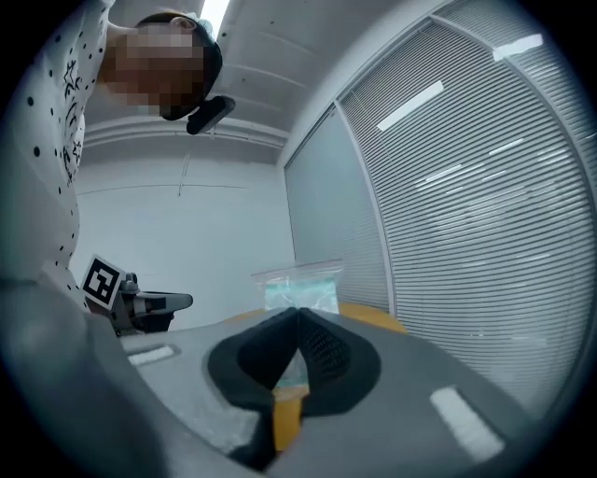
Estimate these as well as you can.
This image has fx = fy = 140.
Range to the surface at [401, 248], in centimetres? The surface at [401, 248] sits about 65.0 centimetres away.
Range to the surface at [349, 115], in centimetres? The surface at [349, 115] sits about 85.4 centimetres away.
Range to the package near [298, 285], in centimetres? The package near [298, 285] sits about 12.0 centimetres away.
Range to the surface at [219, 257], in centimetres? The surface at [219, 257] sits about 148.7 centimetres away.
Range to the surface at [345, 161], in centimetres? The surface at [345, 161] sits about 94.8 centimetres away.
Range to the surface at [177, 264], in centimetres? The surface at [177, 264] sits about 125.6 centimetres away.
